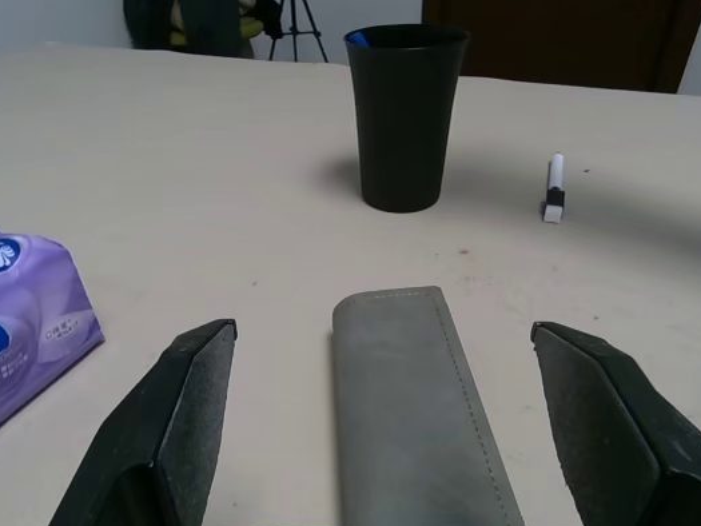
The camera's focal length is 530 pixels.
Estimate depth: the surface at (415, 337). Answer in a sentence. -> The depth is 230 millimeters.
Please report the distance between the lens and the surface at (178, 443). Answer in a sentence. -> It's roughly 81 millimeters from the lens.
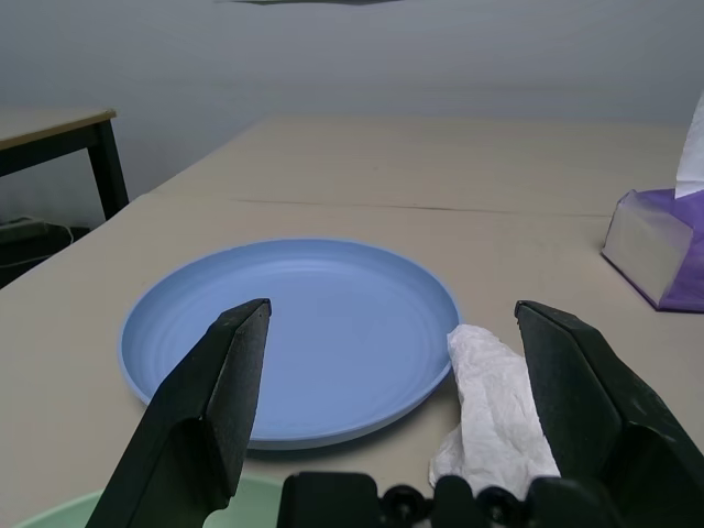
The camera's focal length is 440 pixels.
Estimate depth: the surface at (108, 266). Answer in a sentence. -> The depth is 348 millimeters.
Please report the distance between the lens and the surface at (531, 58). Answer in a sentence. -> It's roughly 1144 millimeters from the lens.
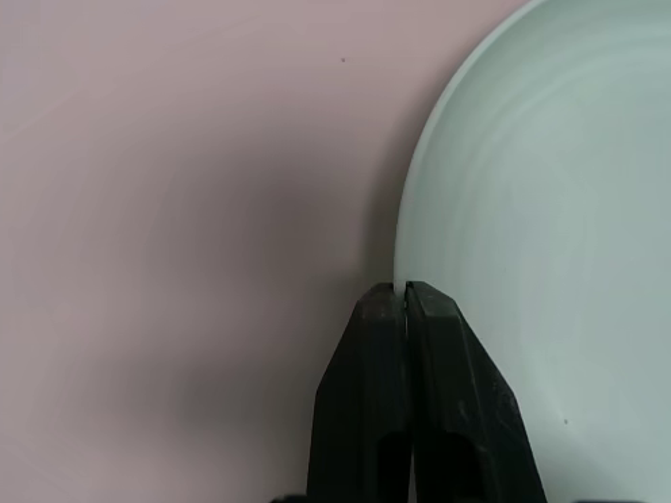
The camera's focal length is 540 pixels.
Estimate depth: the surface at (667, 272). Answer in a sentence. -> The depth is 133 millimeters.
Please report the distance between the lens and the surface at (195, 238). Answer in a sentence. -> It's roughly 145 millimeters from the lens.
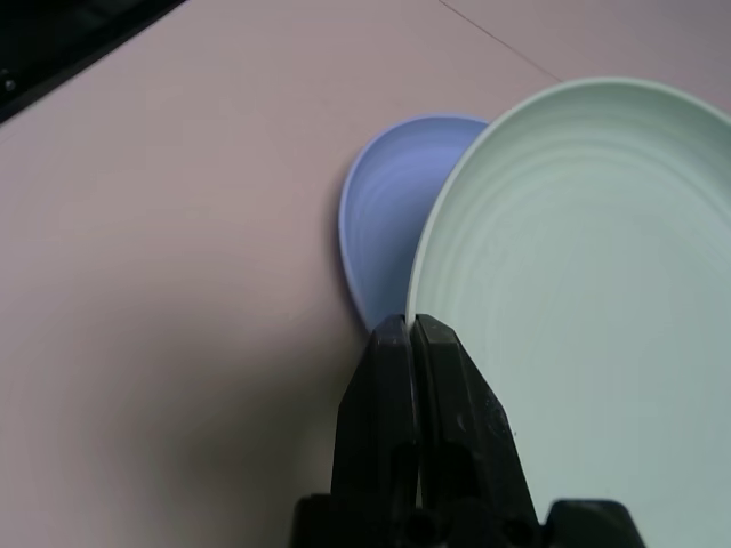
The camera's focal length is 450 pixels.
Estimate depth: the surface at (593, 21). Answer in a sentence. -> The depth is 479 millimeters.
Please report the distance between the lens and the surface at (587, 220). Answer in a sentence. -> It's roughly 148 millimeters from the lens.
